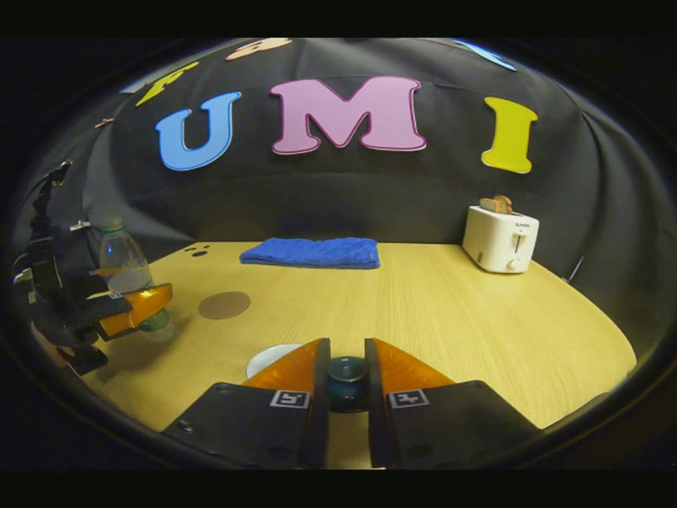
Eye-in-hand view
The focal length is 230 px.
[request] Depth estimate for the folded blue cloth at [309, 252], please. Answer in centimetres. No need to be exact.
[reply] About 57 cm.
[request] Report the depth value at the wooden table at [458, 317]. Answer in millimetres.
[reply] It's about 312 mm away.
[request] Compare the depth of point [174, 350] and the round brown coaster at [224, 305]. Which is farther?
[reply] My answer is the round brown coaster at [224, 305].
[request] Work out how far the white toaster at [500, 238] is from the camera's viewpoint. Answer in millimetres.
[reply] Close to 402 mm.
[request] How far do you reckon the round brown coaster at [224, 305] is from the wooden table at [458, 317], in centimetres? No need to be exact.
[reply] The distance is about 41 cm.
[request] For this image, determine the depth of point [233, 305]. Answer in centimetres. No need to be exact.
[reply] Roughly 37 cm from the viewpoint.
